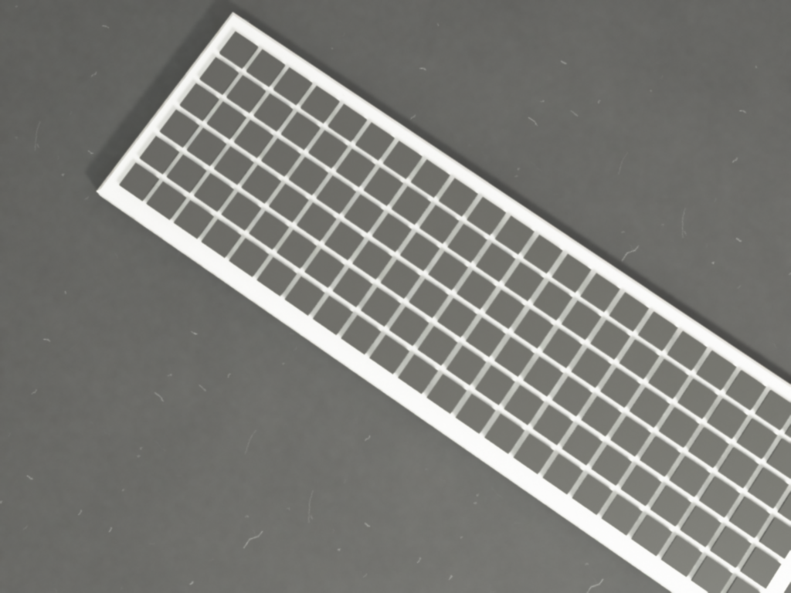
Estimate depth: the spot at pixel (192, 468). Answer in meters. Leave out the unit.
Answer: 0.715
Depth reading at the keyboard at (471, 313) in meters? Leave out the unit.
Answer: 0.714
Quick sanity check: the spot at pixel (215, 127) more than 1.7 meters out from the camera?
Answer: no
